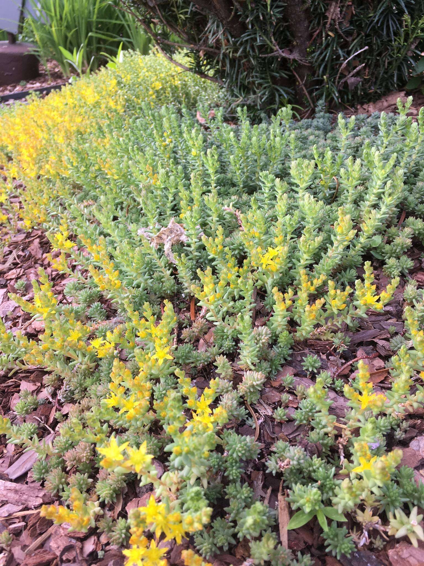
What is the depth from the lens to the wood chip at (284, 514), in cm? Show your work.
Opposite edges: (282, 480), (284, 547)
Real span parallel to the image plane ≈ 3.5 cm
Span in the image = √((284 − 282)² + (547 − 480)²) = 67 px
Focal length ≈ 440 px
Depth = focal length × real span ÷ span in the image = 440 × 3.5 ÷ 67 = 23.0 cm
